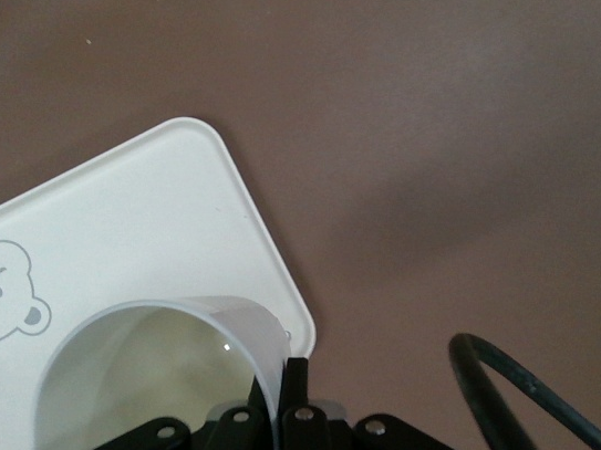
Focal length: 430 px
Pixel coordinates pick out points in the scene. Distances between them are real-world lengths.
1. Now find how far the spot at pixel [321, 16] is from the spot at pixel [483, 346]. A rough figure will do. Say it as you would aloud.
Eleven inches
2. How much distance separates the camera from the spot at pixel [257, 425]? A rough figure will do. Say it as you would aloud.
Four inches
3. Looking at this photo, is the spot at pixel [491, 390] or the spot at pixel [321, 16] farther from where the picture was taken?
The spot at pixel [321, 16]
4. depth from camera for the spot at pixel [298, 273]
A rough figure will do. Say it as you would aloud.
Fourteen inches
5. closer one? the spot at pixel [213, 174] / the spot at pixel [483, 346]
The spot at pixel [483, 346]
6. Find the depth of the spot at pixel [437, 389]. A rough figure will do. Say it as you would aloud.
Fourteen inches
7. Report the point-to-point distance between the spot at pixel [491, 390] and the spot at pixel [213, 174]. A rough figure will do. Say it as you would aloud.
Eleven inches
